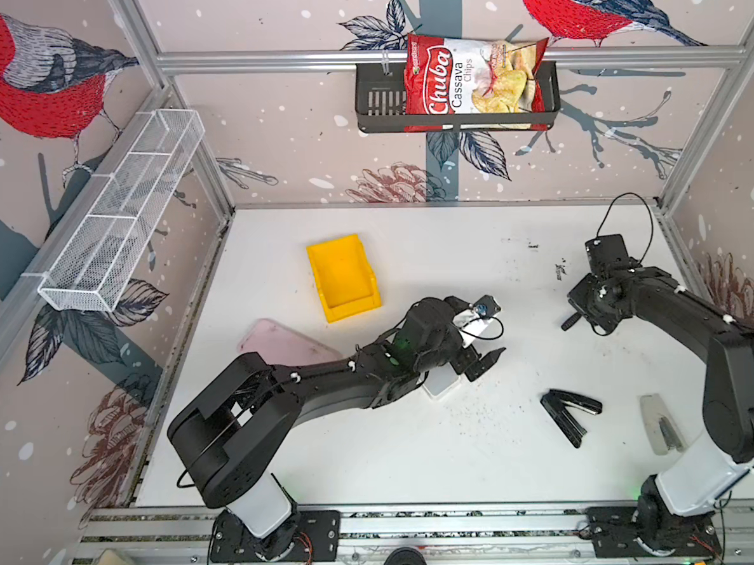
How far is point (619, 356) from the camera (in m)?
0.969
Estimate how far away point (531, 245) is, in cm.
114.8
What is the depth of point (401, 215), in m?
1.277
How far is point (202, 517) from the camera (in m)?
0.779
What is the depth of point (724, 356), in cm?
48.1
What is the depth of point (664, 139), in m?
1.120
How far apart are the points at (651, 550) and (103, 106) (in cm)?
118.1
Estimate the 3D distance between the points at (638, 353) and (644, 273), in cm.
34.2
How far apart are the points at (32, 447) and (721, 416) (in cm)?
90.6
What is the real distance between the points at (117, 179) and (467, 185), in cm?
78.7
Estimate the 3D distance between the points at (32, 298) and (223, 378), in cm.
35.4
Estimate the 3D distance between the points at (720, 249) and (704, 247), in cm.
6.6
